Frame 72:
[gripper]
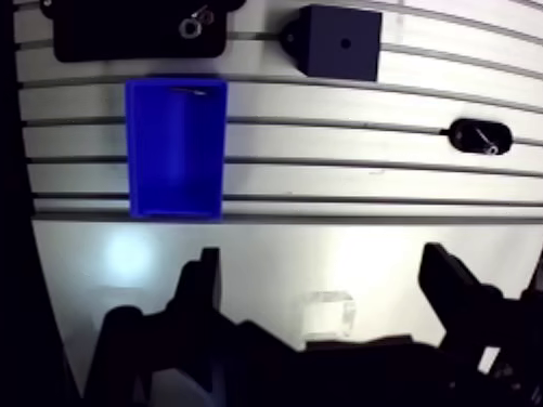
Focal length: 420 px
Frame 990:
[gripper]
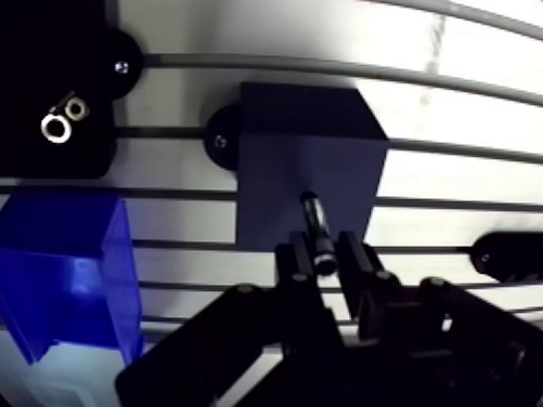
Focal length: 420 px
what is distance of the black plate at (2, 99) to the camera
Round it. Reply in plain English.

Looking through the camera, the black plate at (2, 99) is about 23 centimetres away.

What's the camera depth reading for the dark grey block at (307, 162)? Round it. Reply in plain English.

The dark grey block at (307, 162) is at a depth of 20 centimetres.

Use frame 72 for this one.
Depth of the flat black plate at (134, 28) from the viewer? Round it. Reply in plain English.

The range from the camera to the flat black plate at (134, 28) is 42 centimetres.

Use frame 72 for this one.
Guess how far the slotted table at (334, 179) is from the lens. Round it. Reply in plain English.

The slotted table at (334, 179) is at a depth of 53 centimetres.

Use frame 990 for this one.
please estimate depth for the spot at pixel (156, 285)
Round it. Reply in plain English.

Seen from the camera, the spot at pixel (156, 285) lies at a depth of 36 centimetres.

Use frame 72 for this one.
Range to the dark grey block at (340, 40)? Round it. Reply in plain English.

The depth at the dark grey block at (340, 40) is 39 centimetres.

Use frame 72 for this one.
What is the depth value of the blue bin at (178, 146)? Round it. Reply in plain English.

The estimated depth of the blue bin at (178, 146) from the camera is 50 centimetres.

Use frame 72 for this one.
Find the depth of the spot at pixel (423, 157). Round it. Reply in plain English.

The distance between the lens and the spot at pixel (423, 157) is 53 centimetres.

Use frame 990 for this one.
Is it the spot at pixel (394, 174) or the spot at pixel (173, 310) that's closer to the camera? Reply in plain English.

Checking the spot at pixel (394, 174) against the spot at pixel (173, 310), the one with less depth is the spot at pixel (394, 174).

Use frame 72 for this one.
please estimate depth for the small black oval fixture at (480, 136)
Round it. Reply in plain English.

The depth of the small black oval fixture at (480, 136) is 49 centimetres.

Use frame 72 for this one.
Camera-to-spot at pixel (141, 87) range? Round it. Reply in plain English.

The spot at pixel (141, 87) is at a depth of 40 centimetres.

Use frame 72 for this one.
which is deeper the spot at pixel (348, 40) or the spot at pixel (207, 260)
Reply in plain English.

Looking at the spot at pixel (348, 40) and the spot at pixel (207, 260), the one further back is the spot at pixel (348, 40).

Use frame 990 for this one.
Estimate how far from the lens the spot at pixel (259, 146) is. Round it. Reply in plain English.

The range from the camera to the spot at pixel (259, 146) is 20 centimetres.

